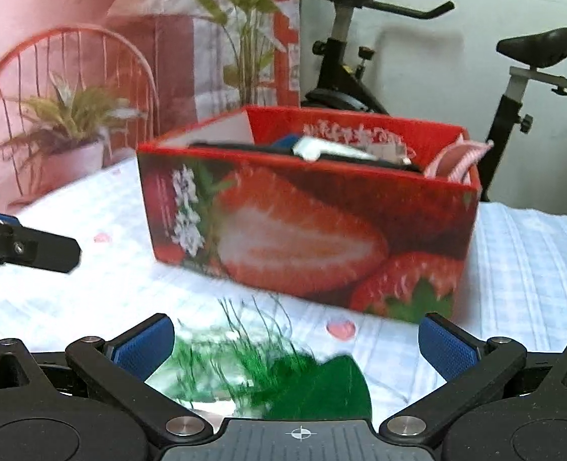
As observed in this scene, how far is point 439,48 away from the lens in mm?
1140

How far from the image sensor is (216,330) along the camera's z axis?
0.984ft

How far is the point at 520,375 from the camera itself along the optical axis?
72 mm

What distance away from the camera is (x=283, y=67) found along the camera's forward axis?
1053mm

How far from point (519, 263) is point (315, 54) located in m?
1.031

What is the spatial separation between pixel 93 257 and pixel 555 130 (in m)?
1.305

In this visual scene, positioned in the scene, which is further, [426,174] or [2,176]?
[2,176]

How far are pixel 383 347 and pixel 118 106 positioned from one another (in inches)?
27.94

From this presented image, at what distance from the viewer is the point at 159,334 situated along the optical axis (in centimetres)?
11.3

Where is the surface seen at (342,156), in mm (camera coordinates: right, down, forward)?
(61, -76, 383)

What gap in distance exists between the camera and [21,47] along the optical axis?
1.672 ft

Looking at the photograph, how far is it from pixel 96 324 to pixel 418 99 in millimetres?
1296

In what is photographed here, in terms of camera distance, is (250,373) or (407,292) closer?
(250,373)

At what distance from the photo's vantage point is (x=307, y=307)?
0.328 m

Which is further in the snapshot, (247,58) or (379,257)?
(247,58)

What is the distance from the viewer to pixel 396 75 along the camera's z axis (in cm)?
128.7

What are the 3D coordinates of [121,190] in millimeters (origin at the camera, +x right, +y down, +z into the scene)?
(-274, -67, 594)

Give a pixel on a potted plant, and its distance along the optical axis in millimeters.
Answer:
[68,116], 635 millimeters
